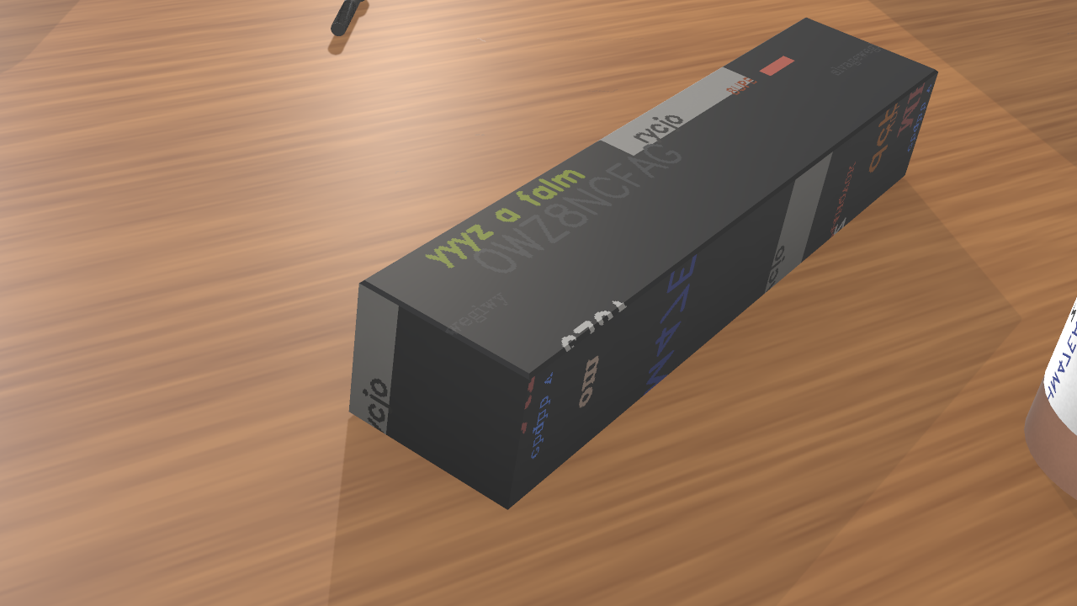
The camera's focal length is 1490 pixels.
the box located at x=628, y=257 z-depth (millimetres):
337
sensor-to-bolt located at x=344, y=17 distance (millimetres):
487
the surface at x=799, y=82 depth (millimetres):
421
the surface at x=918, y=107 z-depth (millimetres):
441
